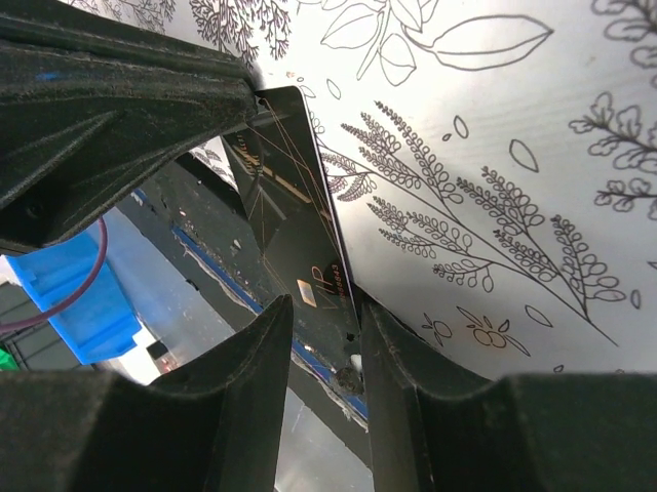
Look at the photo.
Q1. Roughly how far is the point at column 183, row 213 from the point at column 83, row 388 in the actual scene (centimetres)? Use a full sentence.
A1. The direct distance between the point at column 183, row 213 and the point at column 83, row 388 works out to 22.1 centimeters.

Q2. Need the closer of the point at column 183, row 213 and the point at column 274, row 325 to the camera. Use a full sentence.
A2. In the comparison between the point at column 183, row 213 and the point at column 274, row 325, the closer to the camera is the point at column 274, row 325.

Q3. Can you see whether the point at column 559, row 66 or the point at column 242, row 217 is farther from the camera? Use a full sentence.
A3. From the camera's viewpoint, the farther of the point at column 559, row 66 and the point at column 242, row 217 is the point at column 242, row 217.

Q4. How far back from the lens is the point at column 83, row 388 (centimetres)? Use a full sentence.
A4. The range from the camera to the point at column 83, row 388 is 3.3 centimeters.

Q5. The point at column 635, row 214 and the point at column 211, row 52: which is further from the camera? Use a full sentence.
A5. In terms of distance to the camera, between the point at column 635, row 214 and the point at column 211, row 52 the larger belongs to the point at column 211, row 52.

